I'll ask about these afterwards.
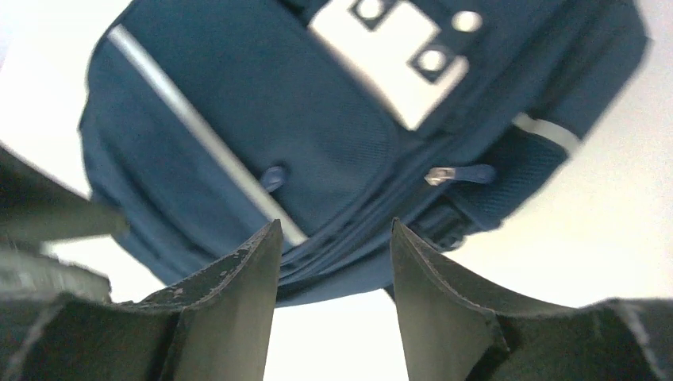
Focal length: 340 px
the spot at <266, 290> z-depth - 4.6 inches
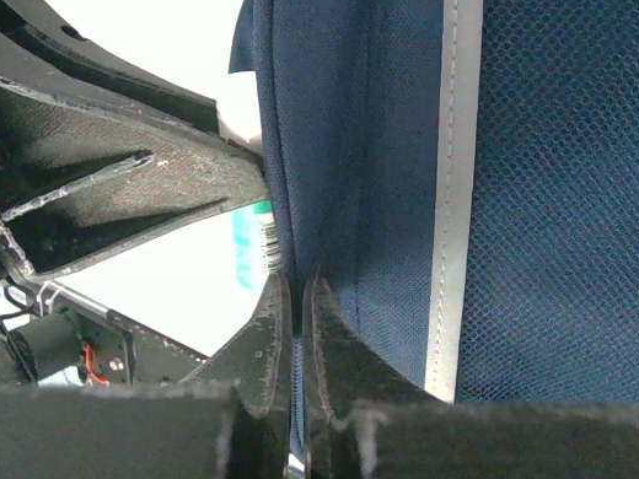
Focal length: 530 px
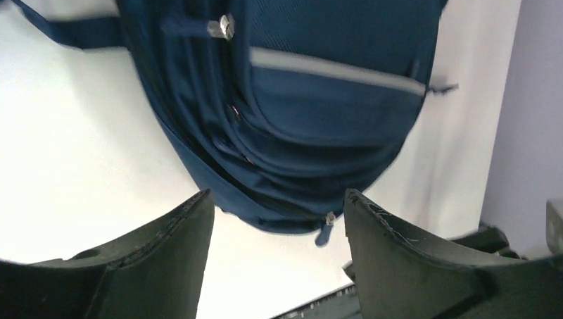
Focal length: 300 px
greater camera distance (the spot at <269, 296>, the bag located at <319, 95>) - the spot at <269, 296>
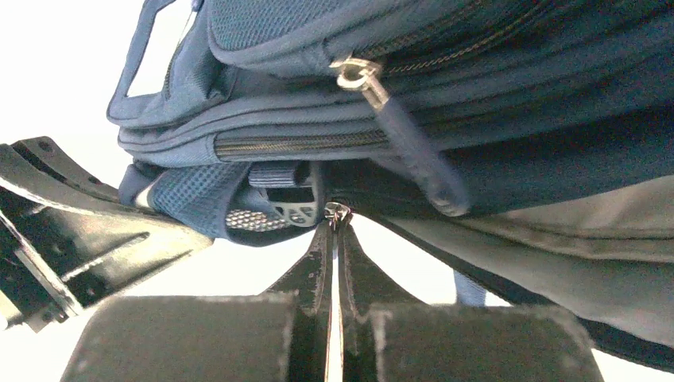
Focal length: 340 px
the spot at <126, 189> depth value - 8.1 inches
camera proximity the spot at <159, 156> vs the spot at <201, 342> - the spot at <201, 342>
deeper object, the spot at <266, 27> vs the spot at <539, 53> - the spot at <266, 27>
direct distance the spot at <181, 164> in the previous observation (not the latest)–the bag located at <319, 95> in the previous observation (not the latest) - 5.3 inches
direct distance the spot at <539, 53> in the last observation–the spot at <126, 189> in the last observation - 8.6 inches
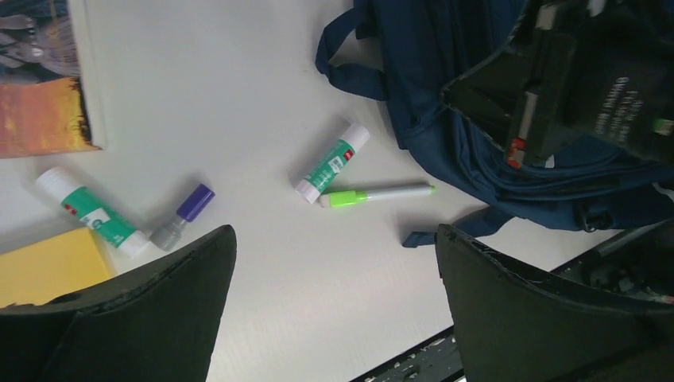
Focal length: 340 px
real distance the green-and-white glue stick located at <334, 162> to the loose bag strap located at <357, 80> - 2.8 inches
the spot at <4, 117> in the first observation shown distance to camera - 19.0 inches
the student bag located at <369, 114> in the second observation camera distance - 6.6 inches
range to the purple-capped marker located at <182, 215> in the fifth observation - 10.2 inches
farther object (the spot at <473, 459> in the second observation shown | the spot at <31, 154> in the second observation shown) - the spot at <31, 154> in the second observation shown
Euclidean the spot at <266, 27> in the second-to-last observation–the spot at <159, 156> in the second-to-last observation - 4.6 inches
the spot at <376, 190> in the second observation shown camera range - 6.8 inches
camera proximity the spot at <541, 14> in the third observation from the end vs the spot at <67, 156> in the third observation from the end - the spot at <67, 156> in the third observation from the end
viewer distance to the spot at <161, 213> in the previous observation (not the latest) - 7.6 inches
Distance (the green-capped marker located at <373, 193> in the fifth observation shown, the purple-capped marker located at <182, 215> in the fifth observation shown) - 6.3 inches
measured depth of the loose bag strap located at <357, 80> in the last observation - 11.4 inches
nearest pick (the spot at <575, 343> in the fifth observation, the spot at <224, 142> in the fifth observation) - the spot at <575, 343> in the fifth observation
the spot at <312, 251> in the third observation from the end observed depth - 15.2 inches
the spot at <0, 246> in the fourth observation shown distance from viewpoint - 6.8 inches
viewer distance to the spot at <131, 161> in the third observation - 9.5 inches
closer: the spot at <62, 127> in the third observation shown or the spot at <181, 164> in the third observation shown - the spot at <62, 127> in the third observation shown
